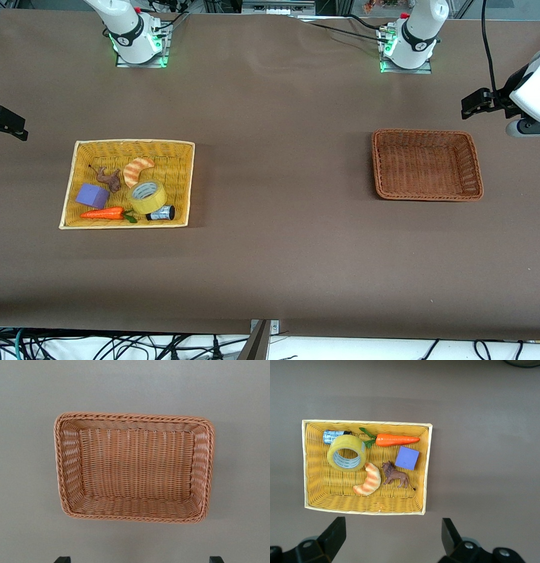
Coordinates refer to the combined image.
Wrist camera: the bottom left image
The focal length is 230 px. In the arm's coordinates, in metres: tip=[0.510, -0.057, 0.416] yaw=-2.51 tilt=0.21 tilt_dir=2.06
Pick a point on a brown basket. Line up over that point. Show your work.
Brown basket: pixel (132, 418)
Spot straight below the gripper: (155, 448)
Gap right in the picture ≈ -0.045 m
Gap up in the picture ≈ 0.074 m
Picture right, in the arm's axes = (cos(yaw), sin(yaw)) = (cos(-2.51), sin(-2.51)) = (-0.807, -0.590)
Picture up, in the arm's axes = (-sin(yaw), cos(yaw)) = (0.590, -0.807)
Move = gap right × picture right + gap up × picture up = -0.045 × (-0.807, -0.590) + 0.074 × (0.590, -0.807) = (0.080, -0.033) m
Goal = tip + move = (0.510, -0.057) + (0.080, -0.033) = (0.590, -0.090) m
Distance to move = √(0.080² + (-0.033)²) = 0.087 m
Lined up before the move (within 0.02 m)? 0.087 ≥ 0.02, so no
